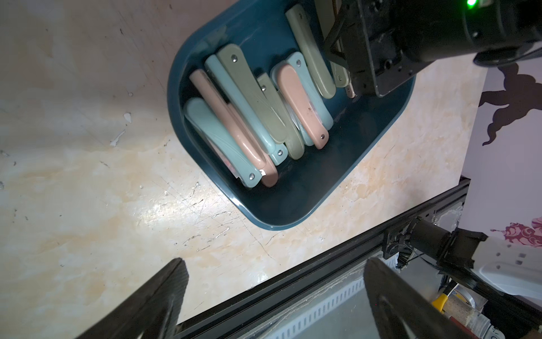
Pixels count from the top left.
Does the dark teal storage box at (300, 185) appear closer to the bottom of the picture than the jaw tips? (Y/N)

N.

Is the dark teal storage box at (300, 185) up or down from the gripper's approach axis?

Move down.

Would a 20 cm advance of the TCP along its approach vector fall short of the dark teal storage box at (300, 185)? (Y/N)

N

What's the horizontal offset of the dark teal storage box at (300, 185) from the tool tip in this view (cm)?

About 3.1 cm right.

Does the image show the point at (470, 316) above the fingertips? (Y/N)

N.

